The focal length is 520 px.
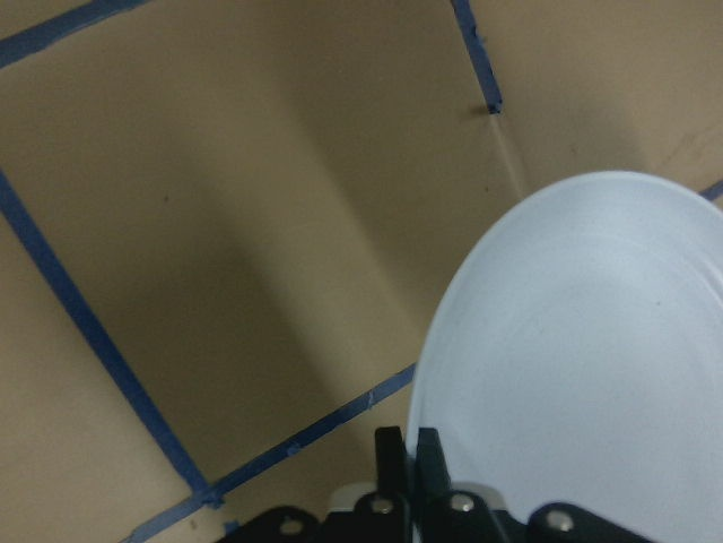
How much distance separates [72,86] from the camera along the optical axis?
23.7cm

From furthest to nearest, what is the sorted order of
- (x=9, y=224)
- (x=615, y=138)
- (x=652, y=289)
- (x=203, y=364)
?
(x=615, y=138), (x=203, y=364), (x=9, y=224), (x=652, y=289)

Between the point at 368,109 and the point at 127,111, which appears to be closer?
the point at 127,111

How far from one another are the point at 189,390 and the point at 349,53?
0.641 ft

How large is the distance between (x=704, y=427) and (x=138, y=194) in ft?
0.91

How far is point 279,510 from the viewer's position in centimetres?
10.8

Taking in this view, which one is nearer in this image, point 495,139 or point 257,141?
point 257,141

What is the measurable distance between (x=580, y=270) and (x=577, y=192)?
0.03 m

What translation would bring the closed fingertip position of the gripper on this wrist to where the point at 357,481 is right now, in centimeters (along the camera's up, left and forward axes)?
(-6.9, 1.7, 15.7)

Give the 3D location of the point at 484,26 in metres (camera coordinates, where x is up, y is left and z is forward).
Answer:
(0.131, -0.063, 0.281)

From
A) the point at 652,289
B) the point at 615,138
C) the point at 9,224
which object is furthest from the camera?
the point at 615,138

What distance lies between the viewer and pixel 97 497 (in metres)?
0.28

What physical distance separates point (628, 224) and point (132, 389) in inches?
9.66

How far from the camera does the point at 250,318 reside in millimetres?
280

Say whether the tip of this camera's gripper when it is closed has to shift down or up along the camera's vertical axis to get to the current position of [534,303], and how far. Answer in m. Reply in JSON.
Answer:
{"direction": "up", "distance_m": 0.046}

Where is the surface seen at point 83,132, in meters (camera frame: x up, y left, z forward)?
(0.064, 0.132, 0.242)

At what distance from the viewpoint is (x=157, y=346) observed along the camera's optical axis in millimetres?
270

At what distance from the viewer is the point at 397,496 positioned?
0.12 metres

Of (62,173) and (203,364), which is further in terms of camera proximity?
(203,364)

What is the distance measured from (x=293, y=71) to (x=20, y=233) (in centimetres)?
15.0

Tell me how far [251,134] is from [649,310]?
198 millimetres

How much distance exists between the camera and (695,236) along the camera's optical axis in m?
0.20

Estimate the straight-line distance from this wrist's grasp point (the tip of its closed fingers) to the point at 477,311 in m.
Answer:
0.06

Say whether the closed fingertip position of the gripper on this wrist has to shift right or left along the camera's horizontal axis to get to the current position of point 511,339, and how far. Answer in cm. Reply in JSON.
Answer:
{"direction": "right", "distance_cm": 4.2}

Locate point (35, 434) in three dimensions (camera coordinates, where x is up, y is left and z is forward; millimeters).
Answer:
(-83, 167, 263)

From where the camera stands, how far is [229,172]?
26.3 centimetres

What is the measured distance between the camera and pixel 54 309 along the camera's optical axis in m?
0.25
